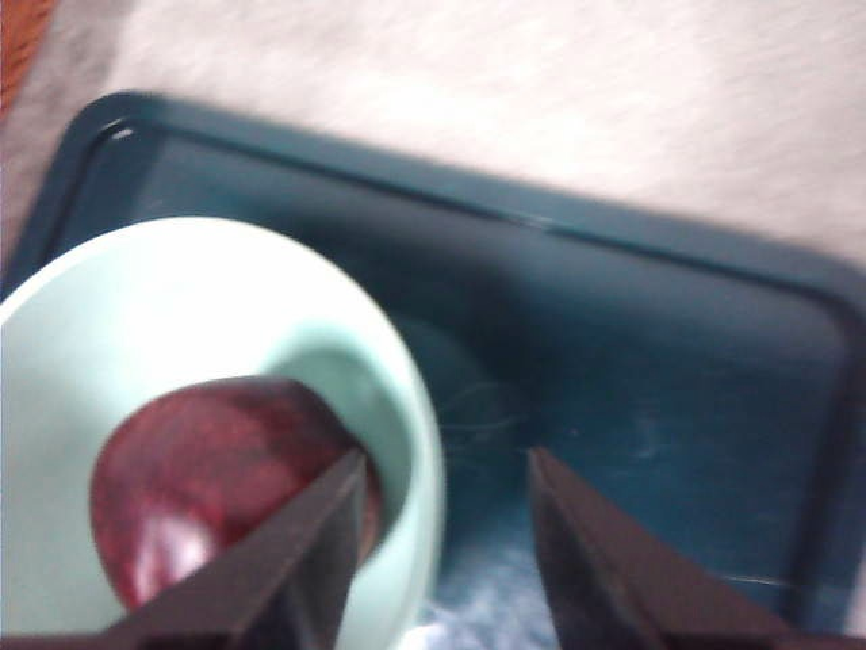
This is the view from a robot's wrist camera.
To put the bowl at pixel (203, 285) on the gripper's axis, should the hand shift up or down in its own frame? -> In the gripper frame, pointing straight at the bowl at pixel (203, 285) requires the gripper to move up.
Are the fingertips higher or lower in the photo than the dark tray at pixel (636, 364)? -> In the photo, the fingertips appear lower than the dark tray at pixel (636, 364).
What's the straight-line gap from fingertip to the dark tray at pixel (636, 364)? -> 0.068 m.
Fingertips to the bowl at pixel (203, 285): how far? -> Looks like 0.084 m.
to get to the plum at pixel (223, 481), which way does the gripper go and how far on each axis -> You'd move 0.045 m to the left, 0.002 m down and 0.001 m back.
